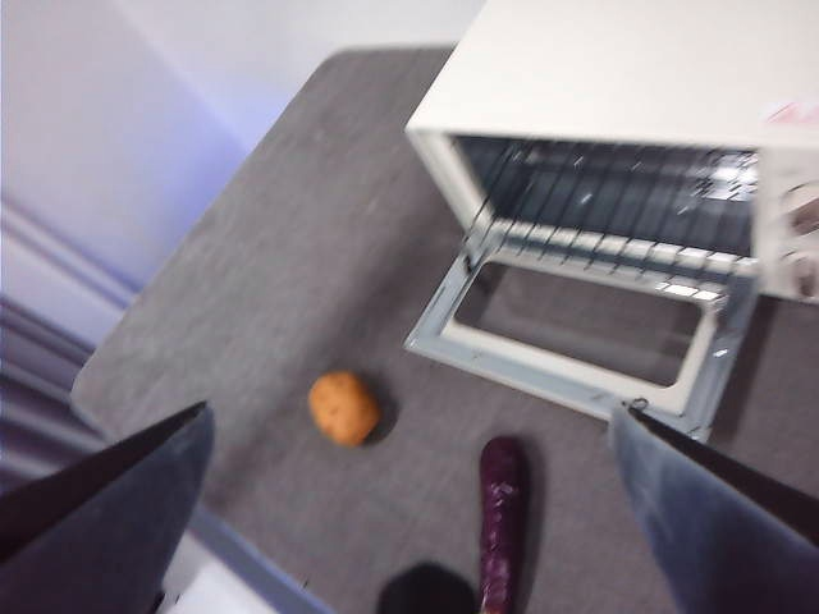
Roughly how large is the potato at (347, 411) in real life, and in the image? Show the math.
Actual size ≈ 7.9 cm
Opposite edges: (316, 380), (368, 433)
Apparent size = sqrt((368 - 316)^2 + (433 - 380)^2) = 74 px
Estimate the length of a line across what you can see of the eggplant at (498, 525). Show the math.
Actual size ≈ 3.6 cm
Opposite edges: (483, 525), (525, 525)
Apparent size = 525 - 483 = 42 px
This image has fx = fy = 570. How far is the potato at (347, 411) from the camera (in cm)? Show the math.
Distance = focal length * actual size / apparent size = 570 * 7.9 / 74 = 60.9 cm
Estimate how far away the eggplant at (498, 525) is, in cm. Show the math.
Distance = focal length * actual size / apparent size = 570 * 3.6 / 42 = 48.9 cm
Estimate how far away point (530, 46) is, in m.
0.515
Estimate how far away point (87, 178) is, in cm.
135.5
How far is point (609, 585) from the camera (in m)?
0.451
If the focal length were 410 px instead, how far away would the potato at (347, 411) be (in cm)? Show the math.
Distance = focal length * actual size / apparent size = 410 * 7.9 / 74 = 43.8 cm
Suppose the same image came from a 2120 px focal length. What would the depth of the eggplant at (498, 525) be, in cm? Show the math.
Distance = focal length * actual size / apparent size = 2120 * 3.6 / 42 = 181.7 cm
